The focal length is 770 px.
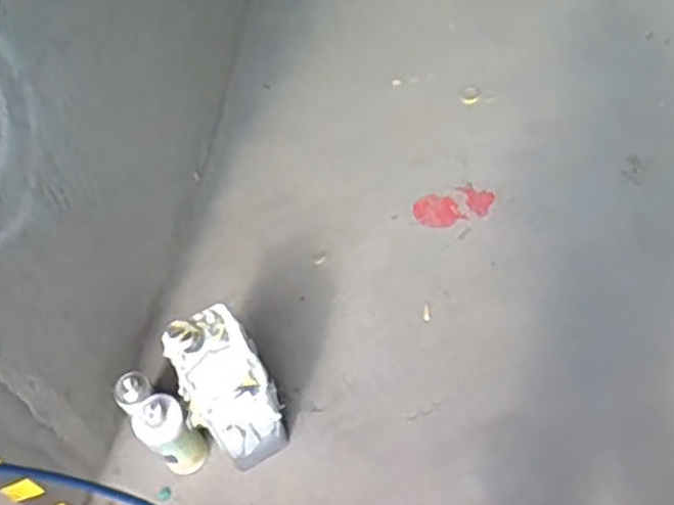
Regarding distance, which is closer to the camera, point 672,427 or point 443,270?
point 672,427

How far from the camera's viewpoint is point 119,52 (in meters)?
1.415

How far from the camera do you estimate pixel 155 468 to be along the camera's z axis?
1.408 meters

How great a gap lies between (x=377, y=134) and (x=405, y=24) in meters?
0.345

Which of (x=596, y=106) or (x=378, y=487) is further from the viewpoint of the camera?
(x=596, y=106)

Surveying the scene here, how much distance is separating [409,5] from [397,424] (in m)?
1.123

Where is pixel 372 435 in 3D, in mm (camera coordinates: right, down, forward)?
(66, 337, 1419)

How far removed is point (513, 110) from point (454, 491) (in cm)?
86.1

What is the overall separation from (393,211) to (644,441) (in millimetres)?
684

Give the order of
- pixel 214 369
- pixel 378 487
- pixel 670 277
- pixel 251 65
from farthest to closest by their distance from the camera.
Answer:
pixel 251 65, pixel 670 277, pixel 378 487, pixel 214 369

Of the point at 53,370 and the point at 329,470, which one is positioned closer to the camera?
the point at 53,370

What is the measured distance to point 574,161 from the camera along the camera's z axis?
166.3 cm

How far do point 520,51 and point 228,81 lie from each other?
69.1cm

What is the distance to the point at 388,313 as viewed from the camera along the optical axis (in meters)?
1.562

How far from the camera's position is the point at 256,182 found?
1810 millimetres

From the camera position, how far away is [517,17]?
187.7 cm

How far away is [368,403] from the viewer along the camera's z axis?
1.458 meters

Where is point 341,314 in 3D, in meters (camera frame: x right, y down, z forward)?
(0.009, 0.126, 1.573)

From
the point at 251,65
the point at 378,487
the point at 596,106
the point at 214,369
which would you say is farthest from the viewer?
the point at 251,65

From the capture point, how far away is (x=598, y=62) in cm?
176.3

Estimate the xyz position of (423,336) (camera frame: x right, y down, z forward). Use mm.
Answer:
(172, 167, 1531)

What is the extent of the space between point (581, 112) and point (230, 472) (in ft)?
3.499

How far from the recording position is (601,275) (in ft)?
5.004
